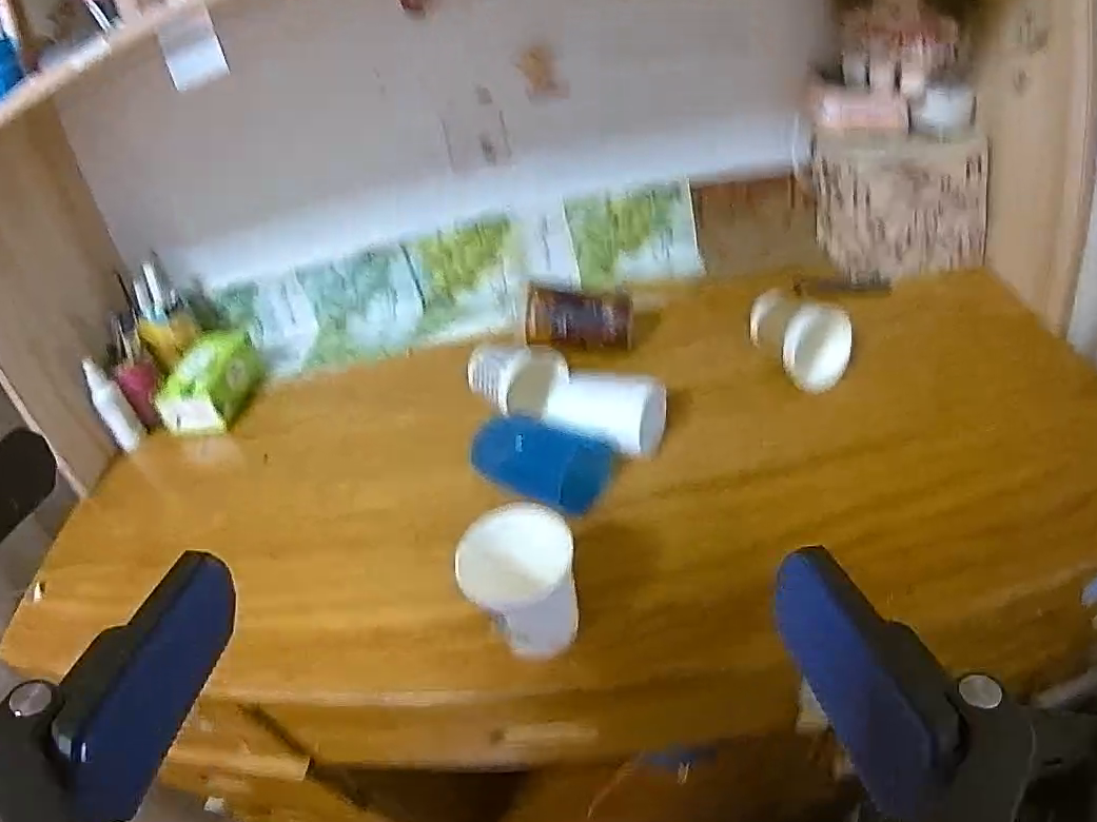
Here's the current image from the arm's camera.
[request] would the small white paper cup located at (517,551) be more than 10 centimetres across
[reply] no
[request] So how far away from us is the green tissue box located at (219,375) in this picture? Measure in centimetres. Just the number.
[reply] 73
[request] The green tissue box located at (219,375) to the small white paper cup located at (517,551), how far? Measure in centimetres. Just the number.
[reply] 50
